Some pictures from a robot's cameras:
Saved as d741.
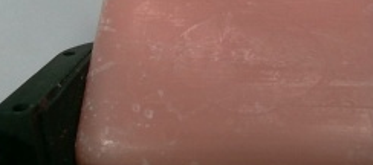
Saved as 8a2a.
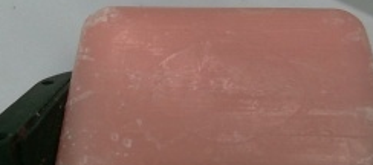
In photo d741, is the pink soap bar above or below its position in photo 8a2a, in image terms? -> above
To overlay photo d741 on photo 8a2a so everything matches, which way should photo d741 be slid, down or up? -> down
